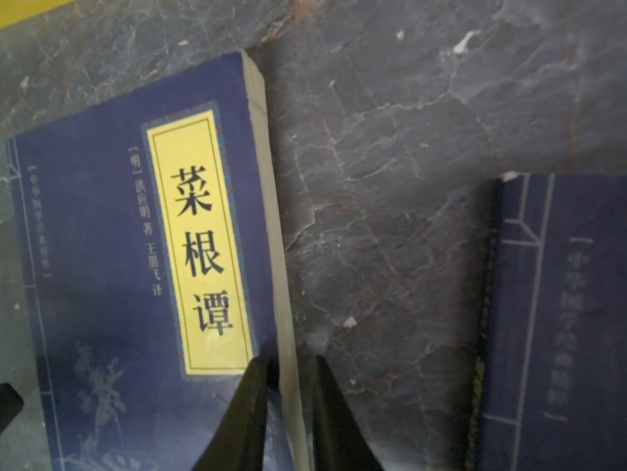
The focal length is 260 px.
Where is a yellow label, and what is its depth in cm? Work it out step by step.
Pixel: (185, 152)
Edges: (179, 119), (221, 374)
Span in the image = sqrt((221 - 179)^2 + (374 - 119)^2) = 258 px
True span: about 9.1 cm
Depth = focal length * true span / span in the image = 260 * 9.1 / 258 = 9.2 cm
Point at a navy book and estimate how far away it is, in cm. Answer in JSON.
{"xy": [144, 185], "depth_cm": 10.4}
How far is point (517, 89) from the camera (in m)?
0.080
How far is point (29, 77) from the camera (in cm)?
13.5
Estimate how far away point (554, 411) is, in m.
0.073
